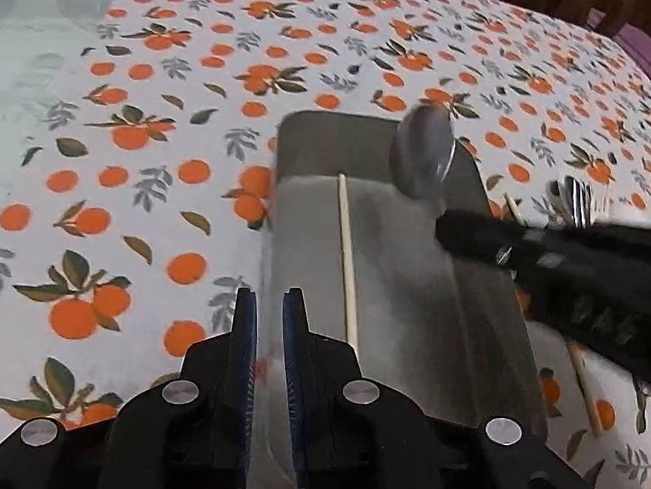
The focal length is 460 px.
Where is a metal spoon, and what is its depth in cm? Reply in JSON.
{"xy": [421, 147], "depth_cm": 19.9}
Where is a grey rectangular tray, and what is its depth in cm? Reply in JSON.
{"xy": [442, 332], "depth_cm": 23.6}
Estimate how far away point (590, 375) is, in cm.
22.1
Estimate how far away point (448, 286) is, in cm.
25.7
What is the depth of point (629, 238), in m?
0.138
